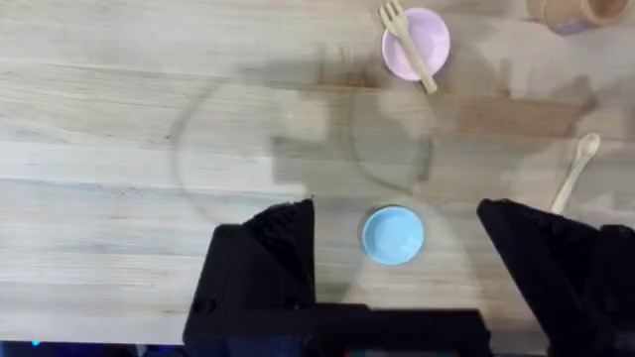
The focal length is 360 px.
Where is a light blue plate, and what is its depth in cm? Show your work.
Pixel: (393, 232)
Edges: (362, 235), (424, 235)
Size in pixels = 424 − 362 = 62 px
True size ≈ 8.0 cm
Distance = focal length × true size ÷ size in pixels = 360 × 8.0 ÷ 62 = 46.5 cm
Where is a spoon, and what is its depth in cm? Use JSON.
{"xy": [589, 142], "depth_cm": 45.8}
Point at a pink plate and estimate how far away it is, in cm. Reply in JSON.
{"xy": [427, 25], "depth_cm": 41.5}
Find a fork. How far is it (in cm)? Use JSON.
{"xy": [393, 16], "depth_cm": 41.0}
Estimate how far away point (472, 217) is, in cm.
47.5
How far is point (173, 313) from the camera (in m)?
0.49
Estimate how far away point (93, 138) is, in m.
0.43
